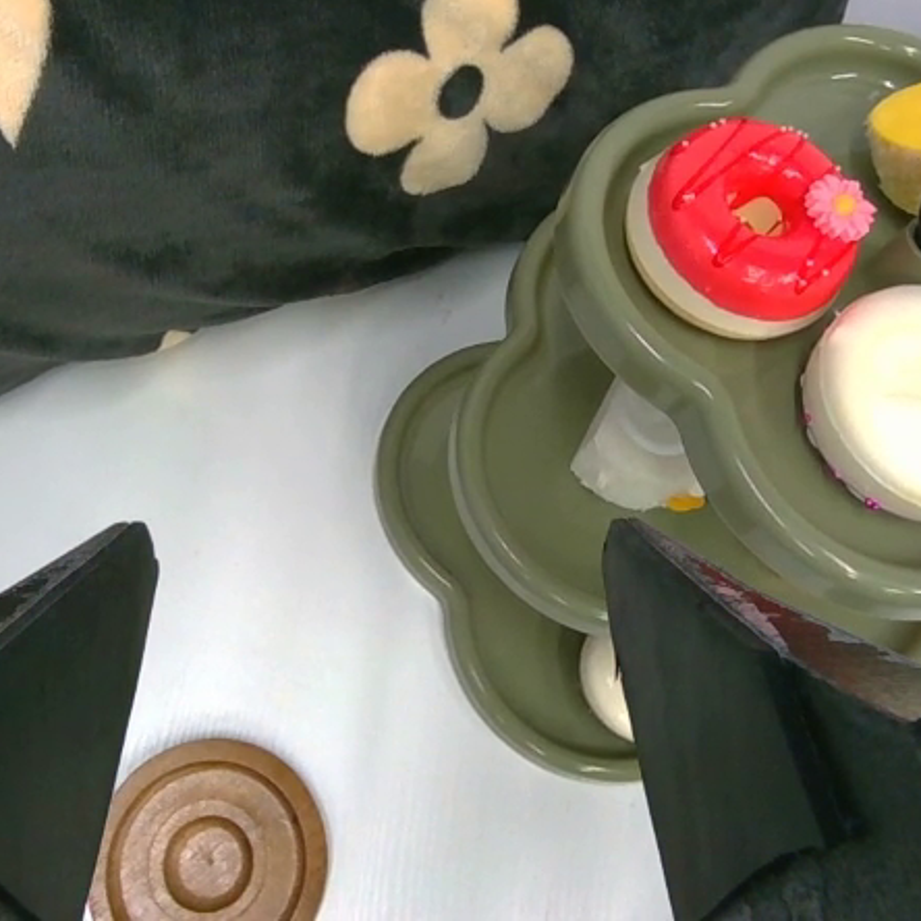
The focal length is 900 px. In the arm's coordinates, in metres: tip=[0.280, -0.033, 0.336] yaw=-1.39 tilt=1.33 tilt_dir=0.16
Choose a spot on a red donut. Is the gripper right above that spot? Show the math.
Red donut: pixel (751, 214)
Spot straight below the gripper: (328, 745)
Gap right in the picture: about 0.116 m
Gap up in the picture: about 0.123 m
Picture right, in the arm's axes = (cos(yaw), sin(yaw)) = (cos(-1.39), sin(-1.39)) = (0.180, -0.984)
Picture up, in the arm's axes = (-sin(yaw), cos(yaw)) = (0.984, 0.180)
Move = gap right * picture right + gap up * picture up = 0.116 * (0.180, -0.984) + 0.123 * (0.984, 0.180) = (0.142, -0.092) m
Target = tip + move = (0.280, -0.033) + (0.142, -0.092) = (0.422, -0.125) m
Length of the move = sqrt(0.142^2 + (-0.092)^2) = 0.169 m
Lined up (within 0.02 m)? 0.169 >= 0.02, so no
